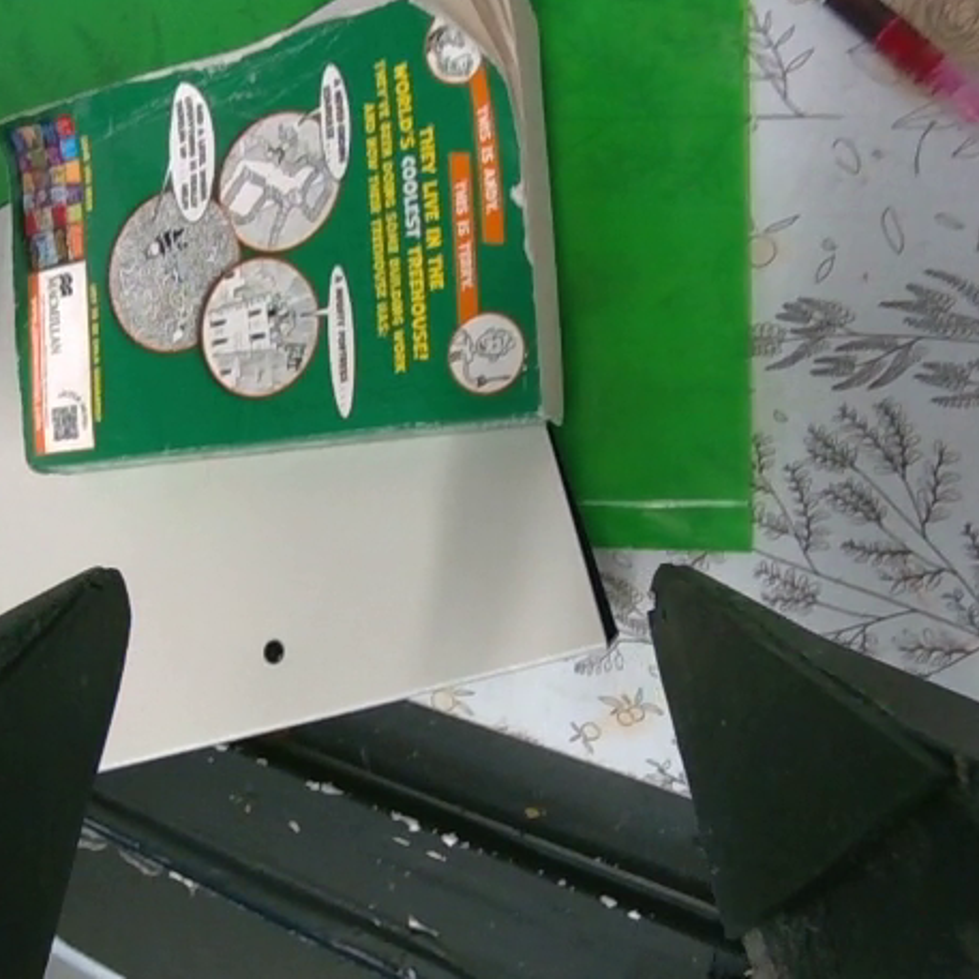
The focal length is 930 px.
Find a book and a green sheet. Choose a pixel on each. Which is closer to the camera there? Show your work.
Book: at (285, 238), depth ≈ 29.7 cm
Green sheet: at (91, 16), depth ≈ 37.4 cm
Compare the depths: 29.7 < 37.4
Answer: book
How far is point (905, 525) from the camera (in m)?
0.259
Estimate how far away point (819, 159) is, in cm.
26.2
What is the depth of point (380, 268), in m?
0.283
